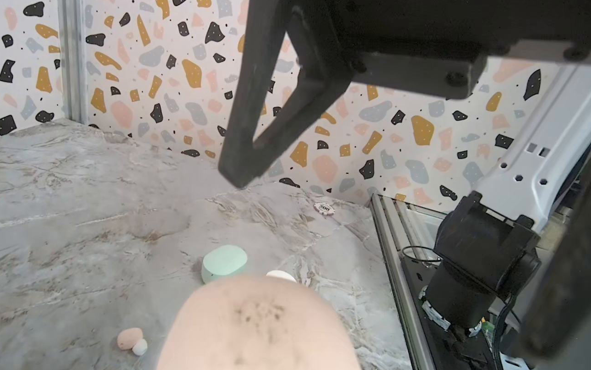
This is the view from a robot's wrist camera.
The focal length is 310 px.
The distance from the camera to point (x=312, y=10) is twelve centimetres.
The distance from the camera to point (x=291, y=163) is seventy-two centimetres.
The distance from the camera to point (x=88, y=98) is sixty-eight centimetres.
